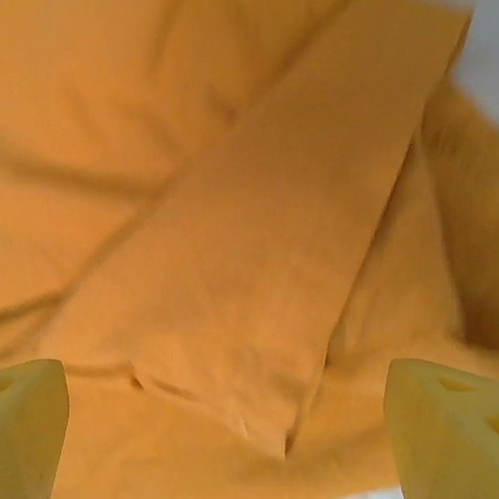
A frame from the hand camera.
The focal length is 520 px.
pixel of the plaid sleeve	no plaid sleeve in view
